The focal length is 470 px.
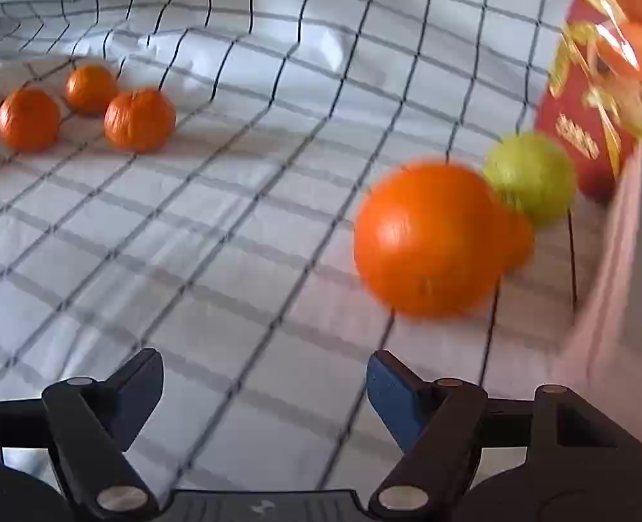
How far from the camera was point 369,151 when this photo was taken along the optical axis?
31.9cm

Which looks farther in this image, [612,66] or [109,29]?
[109,29]

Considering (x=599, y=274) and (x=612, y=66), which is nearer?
(x=599, y=274)

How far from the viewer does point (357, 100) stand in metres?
0.34

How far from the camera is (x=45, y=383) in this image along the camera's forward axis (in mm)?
171

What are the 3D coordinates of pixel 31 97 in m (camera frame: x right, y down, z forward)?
(-0.199, -0.114, 0.273)

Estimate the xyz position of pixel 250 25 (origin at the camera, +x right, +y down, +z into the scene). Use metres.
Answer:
(-0.053, -0.191, 0.351)

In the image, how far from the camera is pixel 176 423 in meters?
0.17

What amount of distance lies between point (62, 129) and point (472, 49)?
1.072 feet

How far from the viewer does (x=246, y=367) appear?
0.19 metres

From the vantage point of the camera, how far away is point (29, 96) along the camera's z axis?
273 millimetres

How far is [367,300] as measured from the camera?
0.733 feet

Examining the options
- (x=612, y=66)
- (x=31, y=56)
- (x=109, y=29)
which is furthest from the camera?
(x=109, y=29)

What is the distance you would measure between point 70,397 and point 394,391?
0.07m

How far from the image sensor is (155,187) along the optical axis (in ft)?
0.89

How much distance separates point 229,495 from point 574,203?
318 millimetres

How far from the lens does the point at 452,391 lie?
9.5cm

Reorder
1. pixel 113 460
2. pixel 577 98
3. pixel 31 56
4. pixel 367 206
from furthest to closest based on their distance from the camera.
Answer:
1. pixel 31 56
2. pixel 577 98
3. pixel 367 206
4. pixel 113 460

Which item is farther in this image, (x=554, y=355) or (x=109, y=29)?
(x=109, y=29)

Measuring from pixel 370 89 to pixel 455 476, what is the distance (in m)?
0.32

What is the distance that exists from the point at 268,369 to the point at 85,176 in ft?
0.60

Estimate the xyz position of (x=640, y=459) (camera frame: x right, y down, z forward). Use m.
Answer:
(0.053, 0.032, 0.060)

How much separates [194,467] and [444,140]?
0.927 ft
